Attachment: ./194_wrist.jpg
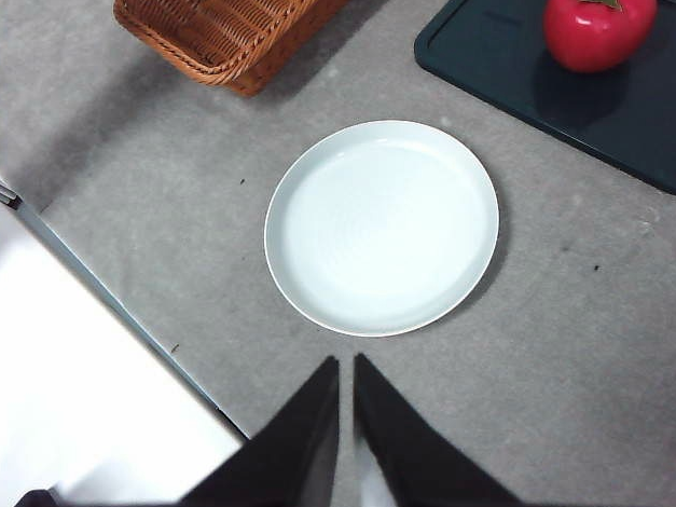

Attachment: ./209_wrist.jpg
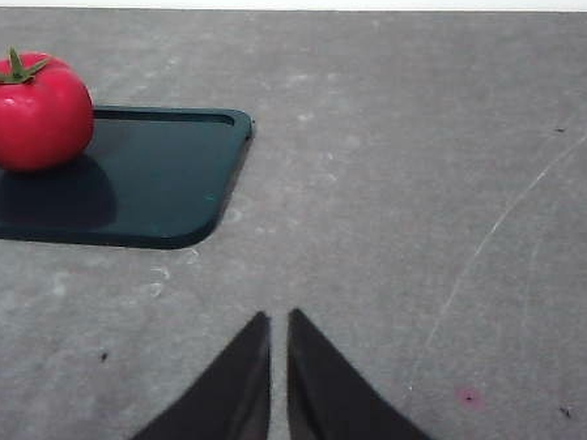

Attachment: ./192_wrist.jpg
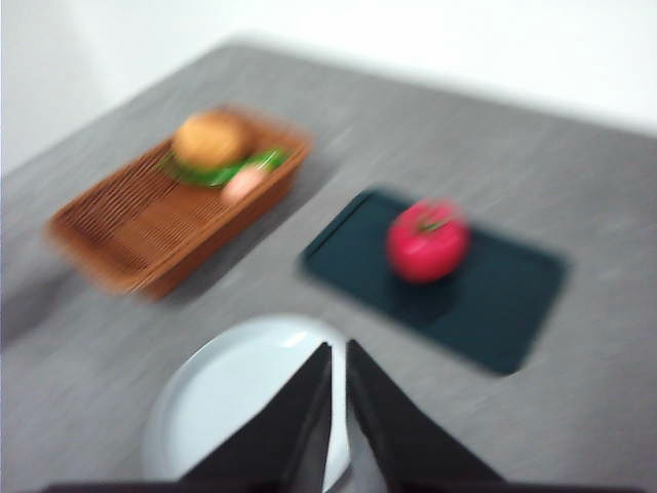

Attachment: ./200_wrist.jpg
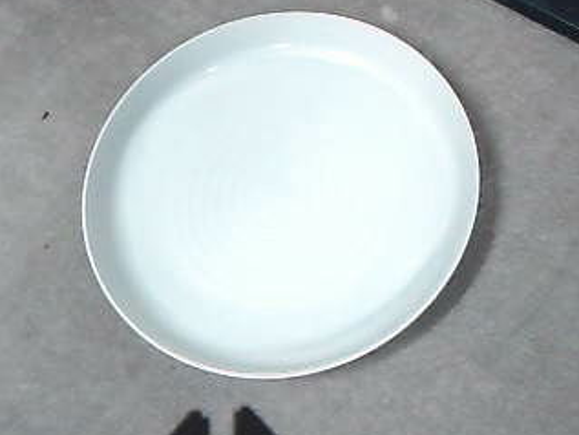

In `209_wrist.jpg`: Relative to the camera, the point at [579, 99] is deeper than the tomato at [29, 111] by 5.1 inches.
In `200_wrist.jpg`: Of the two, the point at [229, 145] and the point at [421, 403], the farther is the point at [229, 145].
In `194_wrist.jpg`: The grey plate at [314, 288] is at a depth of 15.3 inches.
